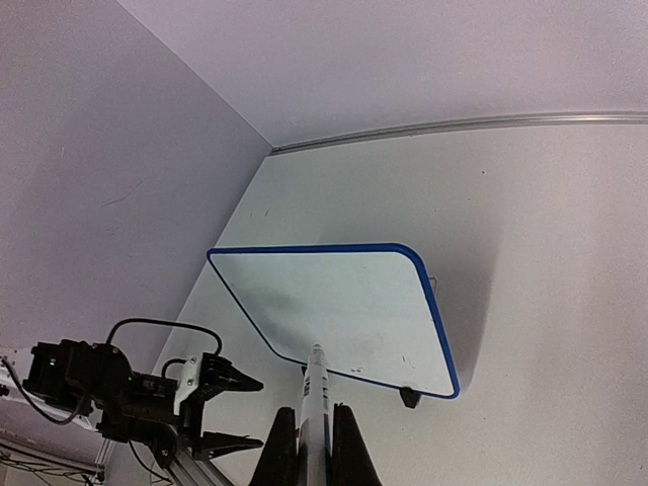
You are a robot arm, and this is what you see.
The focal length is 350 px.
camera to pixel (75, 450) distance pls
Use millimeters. 640
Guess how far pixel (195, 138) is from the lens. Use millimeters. 845
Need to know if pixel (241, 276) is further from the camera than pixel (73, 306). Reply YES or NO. NO
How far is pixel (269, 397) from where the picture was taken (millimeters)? 523
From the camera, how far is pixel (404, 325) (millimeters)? 307
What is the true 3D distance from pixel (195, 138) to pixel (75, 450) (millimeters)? 888
